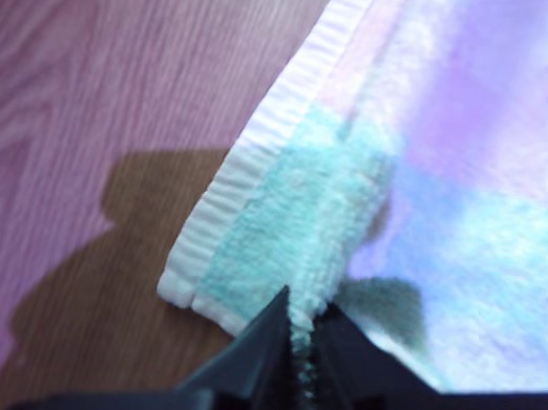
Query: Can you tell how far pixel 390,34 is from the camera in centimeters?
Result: about 16.4 centimetres
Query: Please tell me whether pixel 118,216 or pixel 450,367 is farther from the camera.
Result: pixel 118,216
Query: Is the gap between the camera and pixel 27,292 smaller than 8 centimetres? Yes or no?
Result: no
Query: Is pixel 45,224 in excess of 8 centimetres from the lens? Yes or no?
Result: yes
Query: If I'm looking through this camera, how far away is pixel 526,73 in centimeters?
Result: about 15.4 centimetres
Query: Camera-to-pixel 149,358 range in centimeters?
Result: about 15.3 centimetres
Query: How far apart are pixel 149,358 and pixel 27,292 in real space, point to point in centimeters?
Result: about 4.9 centimetres
